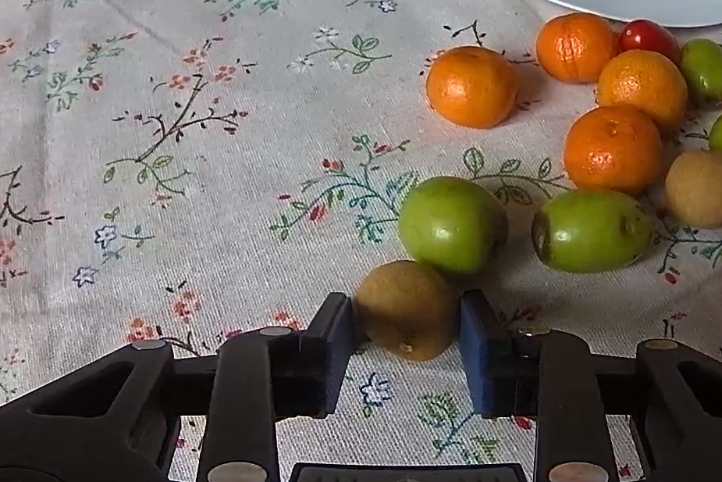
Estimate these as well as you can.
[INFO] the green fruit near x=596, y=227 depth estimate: 16.1 centimeters
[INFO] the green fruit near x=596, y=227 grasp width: 2.5 centimeters
